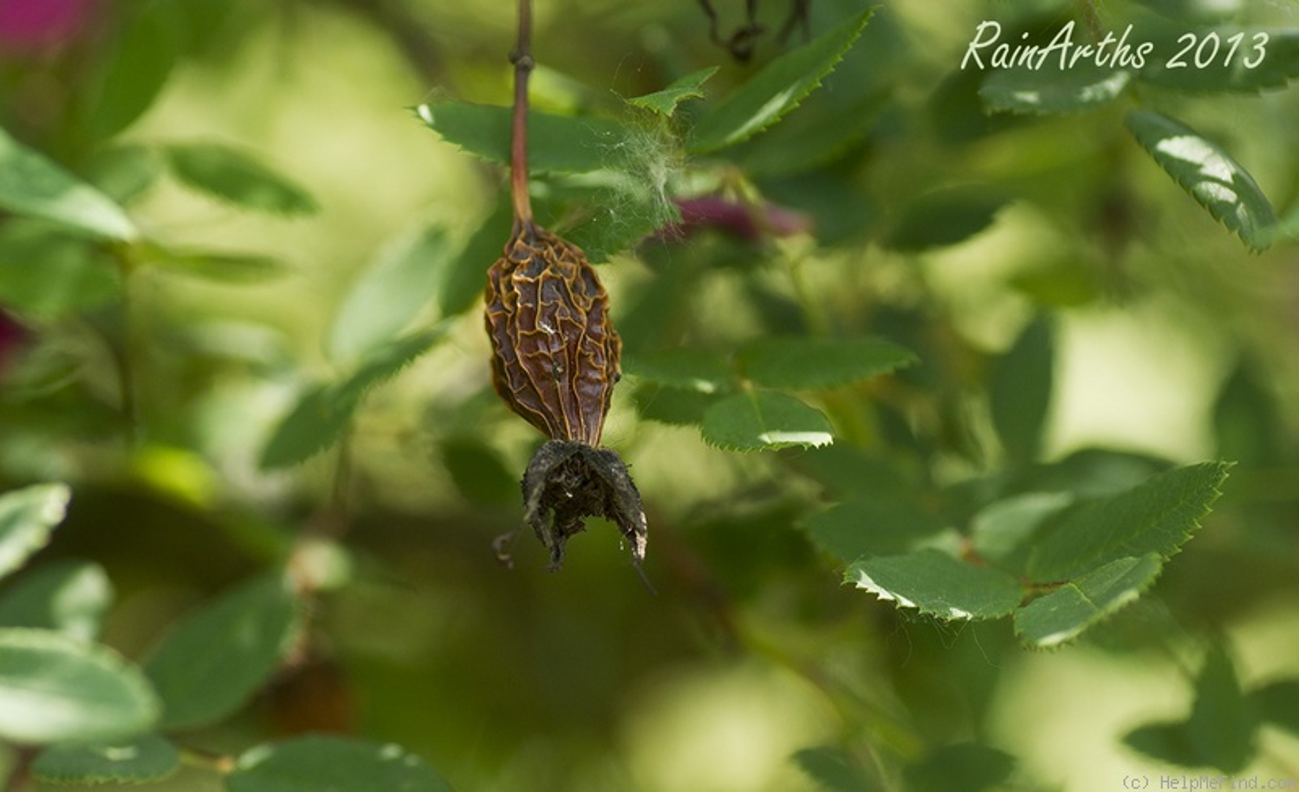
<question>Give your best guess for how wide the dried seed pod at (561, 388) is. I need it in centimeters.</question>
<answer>1.1 cm</answer>
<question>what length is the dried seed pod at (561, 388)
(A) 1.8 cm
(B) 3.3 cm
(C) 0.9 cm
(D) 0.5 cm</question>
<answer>B</answer>
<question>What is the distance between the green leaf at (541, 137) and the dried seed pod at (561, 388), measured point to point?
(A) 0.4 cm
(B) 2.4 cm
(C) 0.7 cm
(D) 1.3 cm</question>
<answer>B</answer>
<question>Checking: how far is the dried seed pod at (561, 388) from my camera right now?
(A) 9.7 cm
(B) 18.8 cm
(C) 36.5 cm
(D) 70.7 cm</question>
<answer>B</answer>
